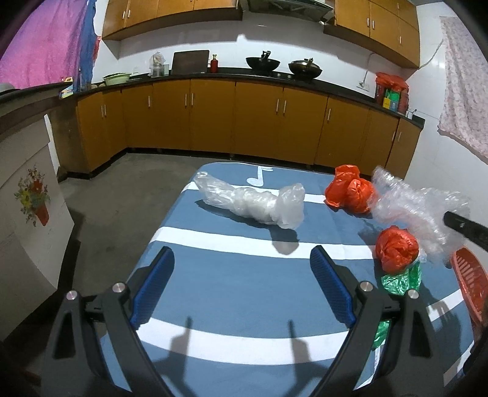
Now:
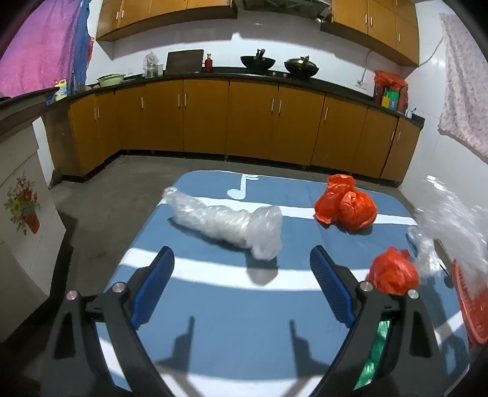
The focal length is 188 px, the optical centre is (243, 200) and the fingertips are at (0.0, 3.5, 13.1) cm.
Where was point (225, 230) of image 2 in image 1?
[253, 207]
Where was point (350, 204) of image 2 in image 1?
[356, 189]
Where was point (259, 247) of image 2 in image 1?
[286, 218]
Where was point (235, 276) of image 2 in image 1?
[262, 247]
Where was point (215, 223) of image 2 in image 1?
[244, 201]
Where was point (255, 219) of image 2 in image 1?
[283, 193]
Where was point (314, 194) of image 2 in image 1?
[323, 183]
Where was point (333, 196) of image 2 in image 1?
[341, 183]
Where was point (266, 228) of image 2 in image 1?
[293, 199]
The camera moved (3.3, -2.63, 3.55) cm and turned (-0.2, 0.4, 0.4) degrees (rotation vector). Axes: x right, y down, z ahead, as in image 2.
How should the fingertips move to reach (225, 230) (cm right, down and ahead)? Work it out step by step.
Same point in image 1: (253, 207)
Lens distortion: small
Corrected for the turn = (253, 207) rotated by (0.2, -0.4, -0.4) degrees = (252, 206)
Shift in x = 252 - 225 = 27 px
Pixels from centre = 252 - 243 = 9 px
Depth = (focal length * move right - pixels from centre * move ahead) / shift = (188 * 3.3 - 9 * 3.55) / 27 = (620.4 - 31.95) / 27 = 588.45 / 27 = 21.8 cm
Right of the camera = (x - centre x) * depth / focal length = (225 - 243) * 21.8 / 188 = -2.1 cm
Down from the camera = (y - centre y) * depth / focal length = (230 - 200) * 21.8 / 188 = 3.5 cm
Offset = (right, down, depth) - fingertips = (-2.1, 3.5, 21.8) - (0.0, 3.5, 13.1) = (-2.1, 0.0, 8.7) cm
Would closing now pinch that exact spot? no
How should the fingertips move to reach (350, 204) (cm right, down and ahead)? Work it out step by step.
Same point in image 1: (356, 189)
Lens distortion: too large to triangulate
Depth: about 25.1 cm
Right of the camera: about 16.3 cm
Down from the camera: about 0.7 cm
Offset = (right, down, depth) - fingertips = (16.3, 0.7, 25.1) - (0.0, 3.5, 13.1) = (16.3, -2.8, 12.0) cm
Would closing now pinch that exact spot? no
